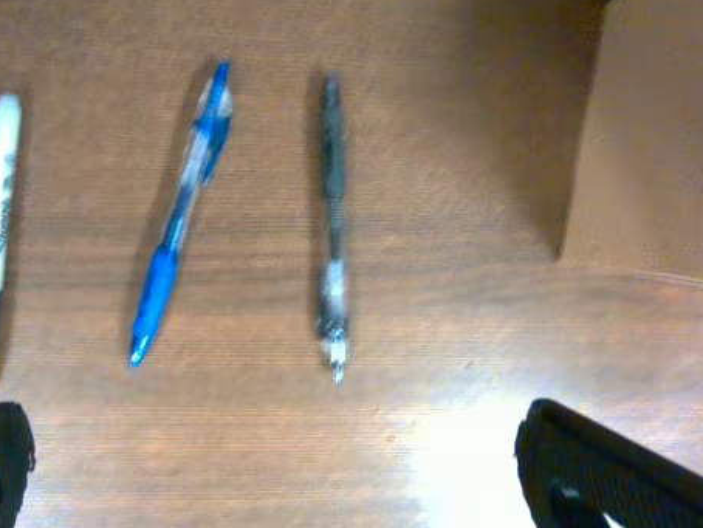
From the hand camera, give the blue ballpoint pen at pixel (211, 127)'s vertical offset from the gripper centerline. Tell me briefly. Nudge it 2.2 centimeters up.
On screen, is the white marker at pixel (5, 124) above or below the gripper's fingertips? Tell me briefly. The white marker at pixel (5, 124) appears above the gripper's fingertips in the frame.
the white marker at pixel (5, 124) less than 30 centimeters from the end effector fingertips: Yes
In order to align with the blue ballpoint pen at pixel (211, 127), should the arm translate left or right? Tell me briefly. left
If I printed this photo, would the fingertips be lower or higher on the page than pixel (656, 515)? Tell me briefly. The fingertips are higher in the photo.
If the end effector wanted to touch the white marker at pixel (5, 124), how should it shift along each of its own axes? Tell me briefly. Go 12.0 centimeters left, 2.6 centimeters up and 14.7 centimeters forward.
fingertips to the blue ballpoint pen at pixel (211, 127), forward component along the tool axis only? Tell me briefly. Around 15.7 centimeters forward.
